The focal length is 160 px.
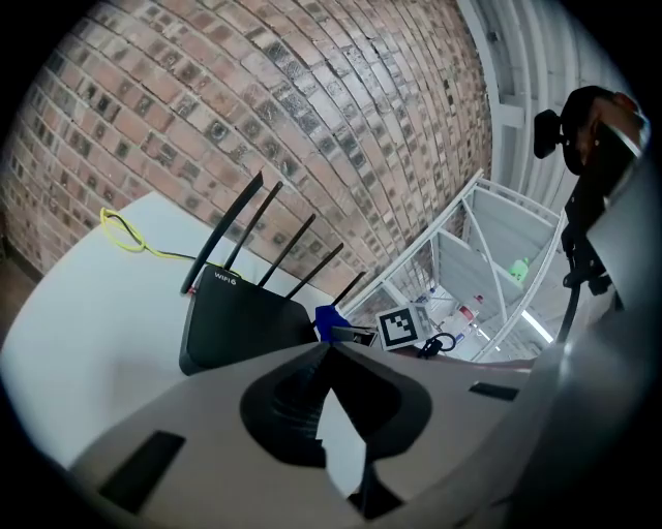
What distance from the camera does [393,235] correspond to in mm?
749

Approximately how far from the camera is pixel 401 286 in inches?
44.98

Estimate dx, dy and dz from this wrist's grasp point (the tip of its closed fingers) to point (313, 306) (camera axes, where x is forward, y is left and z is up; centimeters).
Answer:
(44.6, 6.5, -11.3)

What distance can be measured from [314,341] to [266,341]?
0.422 feet

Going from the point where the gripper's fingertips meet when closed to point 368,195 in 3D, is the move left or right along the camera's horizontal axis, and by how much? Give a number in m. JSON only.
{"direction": "right", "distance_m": 0.142}

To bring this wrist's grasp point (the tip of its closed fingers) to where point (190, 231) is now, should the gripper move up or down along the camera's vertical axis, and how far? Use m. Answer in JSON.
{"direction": "up", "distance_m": 0.124}

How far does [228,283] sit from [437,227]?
39.22 inches

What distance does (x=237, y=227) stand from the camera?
1.391ft

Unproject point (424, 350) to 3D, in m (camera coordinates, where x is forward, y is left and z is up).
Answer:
(0.213, -0.157, -0.149)

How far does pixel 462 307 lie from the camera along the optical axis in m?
0.72

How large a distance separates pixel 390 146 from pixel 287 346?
2.222ft

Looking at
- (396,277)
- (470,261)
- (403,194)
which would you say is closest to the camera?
(403,194)

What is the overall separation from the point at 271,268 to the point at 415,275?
1.16m

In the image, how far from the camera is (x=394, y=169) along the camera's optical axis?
0.54 m

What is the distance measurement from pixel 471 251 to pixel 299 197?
86.0 cm

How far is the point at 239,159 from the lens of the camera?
0.33 metres

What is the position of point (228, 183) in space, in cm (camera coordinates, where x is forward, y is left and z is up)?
(34.6, 26.9, 20.7)

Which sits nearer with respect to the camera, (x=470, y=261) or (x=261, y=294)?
(x=261, y=294)

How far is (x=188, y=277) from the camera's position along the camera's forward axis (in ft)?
0.58

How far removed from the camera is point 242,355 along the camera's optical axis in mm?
168

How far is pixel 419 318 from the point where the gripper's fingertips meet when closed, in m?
0.18

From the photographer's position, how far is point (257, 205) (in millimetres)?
415

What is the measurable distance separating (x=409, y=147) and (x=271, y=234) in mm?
624

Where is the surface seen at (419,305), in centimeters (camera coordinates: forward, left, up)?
(24.6, -15.8, -7.8)

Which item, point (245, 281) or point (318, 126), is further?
point (318, 126)

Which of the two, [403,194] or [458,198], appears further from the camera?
[458,198]

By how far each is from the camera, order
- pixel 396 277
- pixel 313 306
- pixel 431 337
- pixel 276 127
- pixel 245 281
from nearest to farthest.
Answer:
pixel 431 337 < pixel 245 281 < pixel 276 127 < pixel 313 306 < pixel 396 277
